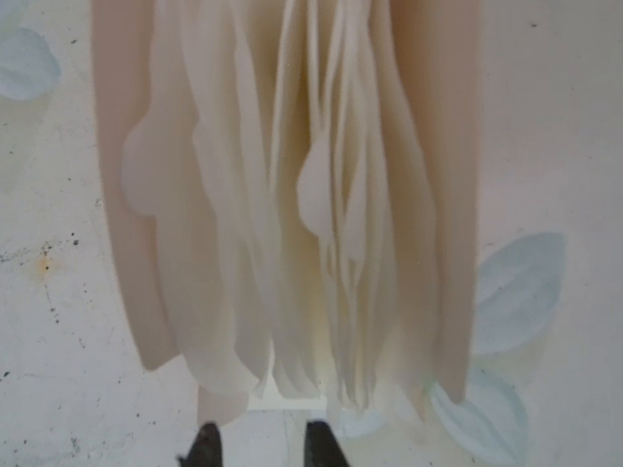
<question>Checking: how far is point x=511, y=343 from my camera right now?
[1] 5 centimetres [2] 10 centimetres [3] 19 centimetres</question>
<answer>[3]</answer>
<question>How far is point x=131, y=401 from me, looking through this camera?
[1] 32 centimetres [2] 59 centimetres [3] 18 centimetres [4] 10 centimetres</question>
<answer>[3]</answer>
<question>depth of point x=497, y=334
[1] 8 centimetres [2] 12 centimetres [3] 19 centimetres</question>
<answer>[3]</answer>
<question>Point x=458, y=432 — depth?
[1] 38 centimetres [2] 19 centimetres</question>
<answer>[2]</answer>
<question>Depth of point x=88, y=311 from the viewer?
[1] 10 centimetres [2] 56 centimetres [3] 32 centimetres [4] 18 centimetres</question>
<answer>[4]</answer>
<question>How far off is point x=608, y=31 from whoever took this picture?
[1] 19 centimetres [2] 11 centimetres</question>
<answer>[1]</answer>
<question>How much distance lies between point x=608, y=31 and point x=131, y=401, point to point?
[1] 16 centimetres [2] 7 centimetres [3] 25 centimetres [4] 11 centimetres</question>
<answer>[3]</answer>
